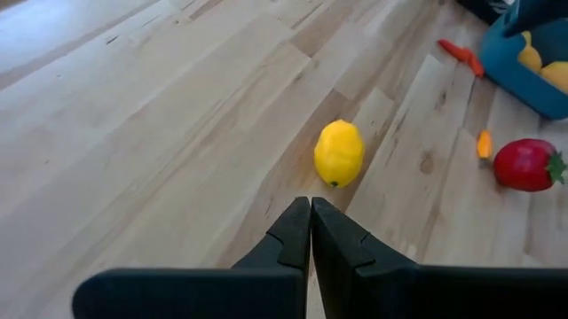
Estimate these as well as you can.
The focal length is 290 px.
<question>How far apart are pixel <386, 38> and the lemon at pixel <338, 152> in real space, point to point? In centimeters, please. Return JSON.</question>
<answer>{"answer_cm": 26.9}</answer>
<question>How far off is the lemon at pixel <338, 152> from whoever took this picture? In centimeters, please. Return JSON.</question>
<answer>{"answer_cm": 26.7}</answer>
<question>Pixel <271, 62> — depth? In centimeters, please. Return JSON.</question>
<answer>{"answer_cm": 34.5}</answer>
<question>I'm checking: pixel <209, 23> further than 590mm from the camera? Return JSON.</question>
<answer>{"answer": false}</answer>
